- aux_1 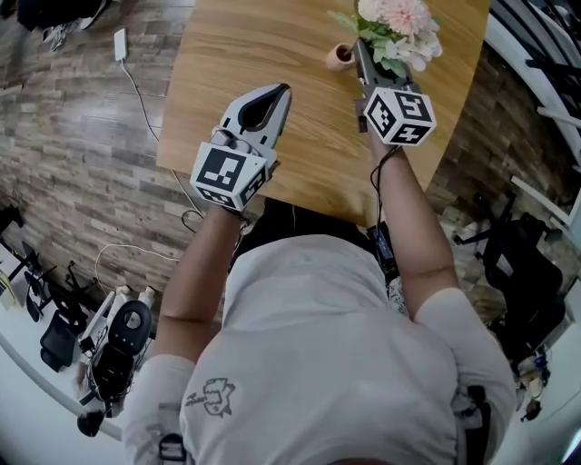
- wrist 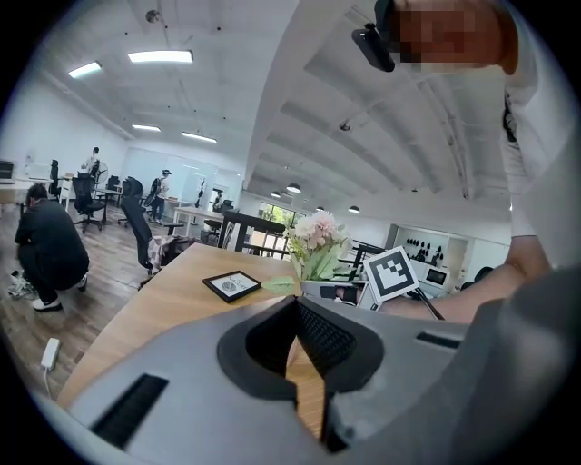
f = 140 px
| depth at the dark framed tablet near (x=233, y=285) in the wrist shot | 1.6 ft |
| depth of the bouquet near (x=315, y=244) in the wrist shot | 0.9 ft |
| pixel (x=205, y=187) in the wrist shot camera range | 14.4 ft |
